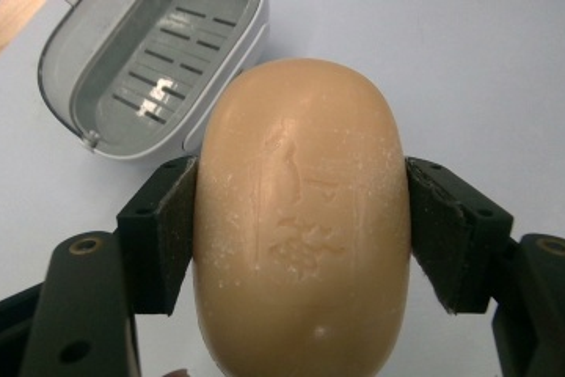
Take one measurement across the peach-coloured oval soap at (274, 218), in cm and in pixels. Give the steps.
Physical size ~ 5.8 cm
Edges: (195, 218), (408, 218)
Size in the image = 408 - 195 = 213 px
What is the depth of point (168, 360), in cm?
18.9
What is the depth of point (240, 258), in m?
0.081
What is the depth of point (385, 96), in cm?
20.7
